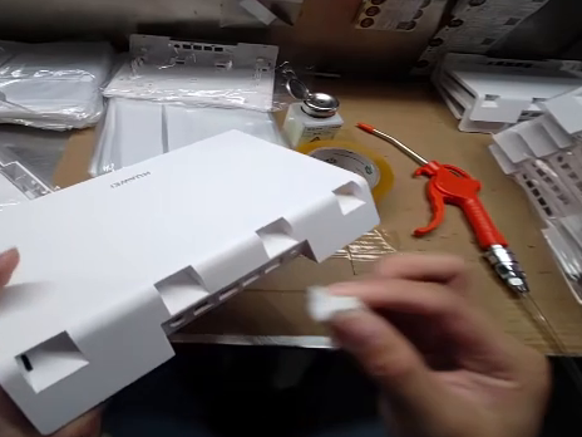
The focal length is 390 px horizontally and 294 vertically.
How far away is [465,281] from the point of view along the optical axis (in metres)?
0.200

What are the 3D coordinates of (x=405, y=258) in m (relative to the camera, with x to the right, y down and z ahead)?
(0.048, 0.021, 0.193)

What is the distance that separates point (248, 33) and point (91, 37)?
0.252 m

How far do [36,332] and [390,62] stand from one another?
2.169 ft

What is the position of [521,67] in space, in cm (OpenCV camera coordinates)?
(36.5, -31.9, 64.5)

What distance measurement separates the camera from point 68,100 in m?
0.418

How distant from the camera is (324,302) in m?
0.169

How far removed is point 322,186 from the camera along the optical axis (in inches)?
10.05

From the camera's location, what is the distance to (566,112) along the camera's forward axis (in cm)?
44.2

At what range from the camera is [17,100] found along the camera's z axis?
1.317 feet

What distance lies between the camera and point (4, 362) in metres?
0.158

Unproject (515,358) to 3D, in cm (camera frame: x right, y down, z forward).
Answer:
(8.2, 6.6, 18.8)

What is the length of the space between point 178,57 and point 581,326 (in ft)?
1.965

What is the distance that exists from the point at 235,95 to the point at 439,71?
363mm

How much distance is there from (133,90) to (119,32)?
166 mm

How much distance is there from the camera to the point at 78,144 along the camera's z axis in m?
0.439

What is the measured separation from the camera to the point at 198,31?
553 millimetres

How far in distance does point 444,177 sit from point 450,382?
36.4 centimetres
